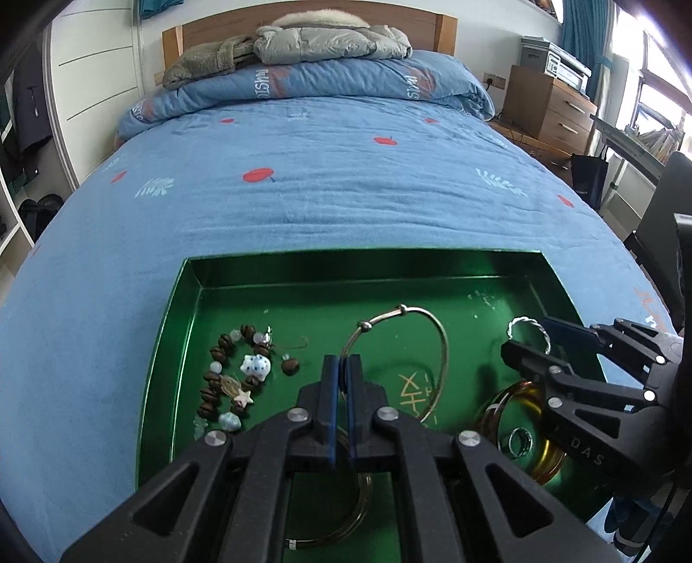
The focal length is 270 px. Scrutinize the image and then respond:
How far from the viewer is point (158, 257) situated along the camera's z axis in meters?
0.217

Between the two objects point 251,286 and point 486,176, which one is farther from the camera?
point 486,176

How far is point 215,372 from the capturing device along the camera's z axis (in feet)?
0.468

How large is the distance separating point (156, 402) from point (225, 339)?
0.199 feet

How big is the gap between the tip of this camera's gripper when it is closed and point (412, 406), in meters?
0.054

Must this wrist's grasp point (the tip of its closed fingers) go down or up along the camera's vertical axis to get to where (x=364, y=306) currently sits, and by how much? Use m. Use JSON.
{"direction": "up", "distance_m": 0.025}

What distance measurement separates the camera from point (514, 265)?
7.86 inches

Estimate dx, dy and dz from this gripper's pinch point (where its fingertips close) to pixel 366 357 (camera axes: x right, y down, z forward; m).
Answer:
(0.015, 0.006, 0.032)

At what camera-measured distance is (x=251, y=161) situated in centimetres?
35.4

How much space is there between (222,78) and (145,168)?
0.577 meters

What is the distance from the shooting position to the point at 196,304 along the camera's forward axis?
0.582 ft

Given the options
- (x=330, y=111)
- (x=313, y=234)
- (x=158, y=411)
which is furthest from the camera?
(x=330, y=111)

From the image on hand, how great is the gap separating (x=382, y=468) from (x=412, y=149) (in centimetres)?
47.9

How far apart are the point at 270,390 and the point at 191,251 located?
15.8cm

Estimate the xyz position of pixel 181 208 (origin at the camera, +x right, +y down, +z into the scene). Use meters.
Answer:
(-0.196, -0.101, 0.270)

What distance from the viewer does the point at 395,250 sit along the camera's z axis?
0.596 ft

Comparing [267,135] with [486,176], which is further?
[267,135]

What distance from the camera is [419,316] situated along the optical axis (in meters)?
0.183

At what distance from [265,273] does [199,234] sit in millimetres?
113

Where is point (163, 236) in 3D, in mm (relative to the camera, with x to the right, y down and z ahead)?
(-195, -60, 238)

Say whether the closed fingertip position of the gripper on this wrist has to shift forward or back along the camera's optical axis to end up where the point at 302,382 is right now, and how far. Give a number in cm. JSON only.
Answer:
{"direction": "forward", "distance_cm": 2.0}

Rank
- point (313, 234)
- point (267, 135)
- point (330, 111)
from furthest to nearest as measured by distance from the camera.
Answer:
point (330, 111), point (267, 135), point (313, 234)

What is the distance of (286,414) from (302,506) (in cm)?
7.5

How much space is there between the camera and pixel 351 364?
0.363ft

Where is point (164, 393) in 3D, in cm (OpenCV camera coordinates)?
(-10.4, 5.9, 12.1)

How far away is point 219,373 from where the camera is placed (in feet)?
0.475

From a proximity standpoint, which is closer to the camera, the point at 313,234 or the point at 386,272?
the point at 386,272
